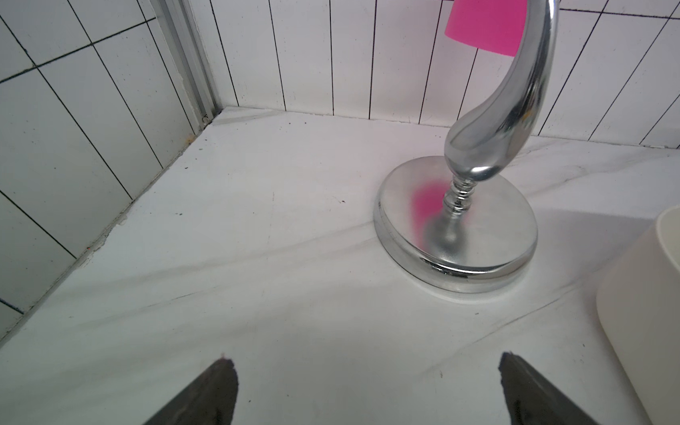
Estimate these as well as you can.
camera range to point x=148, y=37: 34.0 centimeters
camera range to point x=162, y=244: 23.6 centimeters
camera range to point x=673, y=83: 30.7 centimeters
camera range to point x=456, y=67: 32.7 centimeters
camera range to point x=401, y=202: 23.4 centimeters
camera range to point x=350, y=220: 25.1 centimeters
